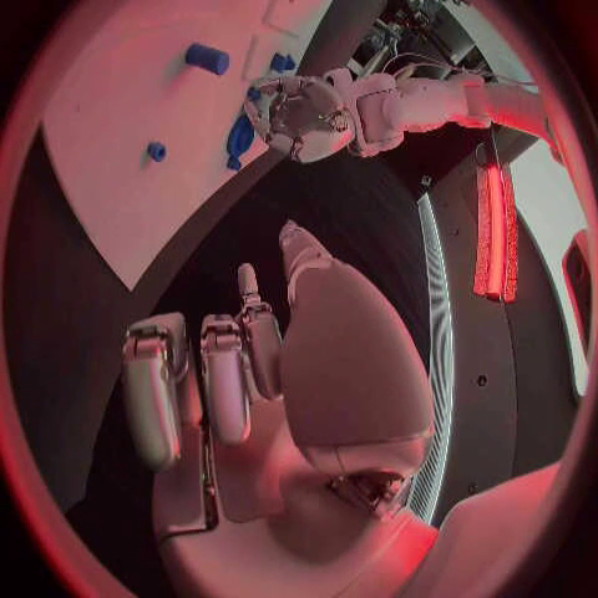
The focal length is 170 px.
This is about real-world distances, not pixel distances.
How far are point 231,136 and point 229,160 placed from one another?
0.044m

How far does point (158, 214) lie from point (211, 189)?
0.115m

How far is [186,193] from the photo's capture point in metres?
0.196

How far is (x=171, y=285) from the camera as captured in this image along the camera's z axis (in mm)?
294

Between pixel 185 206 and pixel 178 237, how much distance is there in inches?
2.29

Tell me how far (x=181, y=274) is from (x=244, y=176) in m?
0.246

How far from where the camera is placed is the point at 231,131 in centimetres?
19.8

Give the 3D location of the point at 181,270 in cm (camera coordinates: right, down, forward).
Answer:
(-23.9, -4.5, 30.6)

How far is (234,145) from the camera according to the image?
0.712ft

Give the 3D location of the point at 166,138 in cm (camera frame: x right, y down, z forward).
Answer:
(-13.0, -12.9, 11.0)

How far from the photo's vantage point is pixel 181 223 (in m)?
0.223

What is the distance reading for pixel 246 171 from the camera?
0.363m

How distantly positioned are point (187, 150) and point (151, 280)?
176mm

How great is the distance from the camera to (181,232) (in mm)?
246

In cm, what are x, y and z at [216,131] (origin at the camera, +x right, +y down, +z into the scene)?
(-10.7, -18.2, 17.2)

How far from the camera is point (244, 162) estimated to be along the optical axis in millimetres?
309

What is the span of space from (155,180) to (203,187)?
4.25 inches

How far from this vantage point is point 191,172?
180 millimetres
